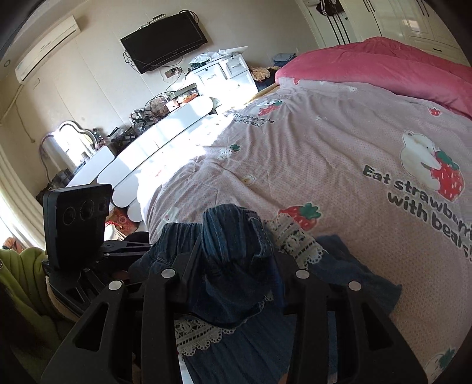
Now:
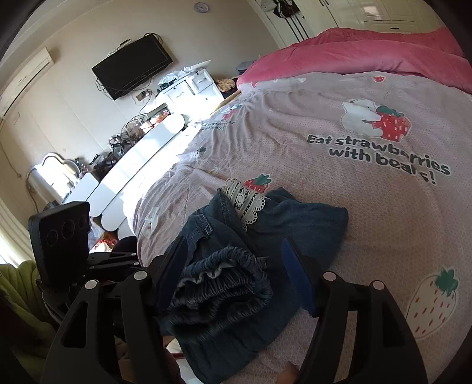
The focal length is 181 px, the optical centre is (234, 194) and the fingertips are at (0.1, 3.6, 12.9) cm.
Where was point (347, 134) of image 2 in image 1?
[407, 178]
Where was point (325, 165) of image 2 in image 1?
[384, 215]
